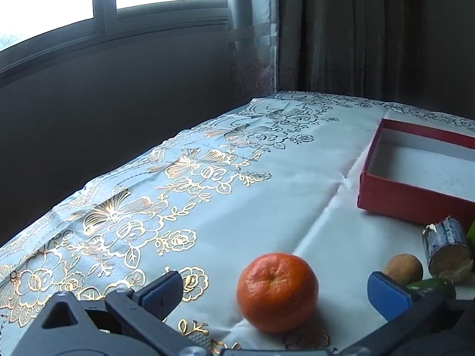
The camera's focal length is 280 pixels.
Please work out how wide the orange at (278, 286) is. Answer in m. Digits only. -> 0.043
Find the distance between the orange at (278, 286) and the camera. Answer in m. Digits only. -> 0.138
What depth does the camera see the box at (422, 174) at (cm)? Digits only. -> 28.7
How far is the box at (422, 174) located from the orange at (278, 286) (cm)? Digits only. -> 23.5
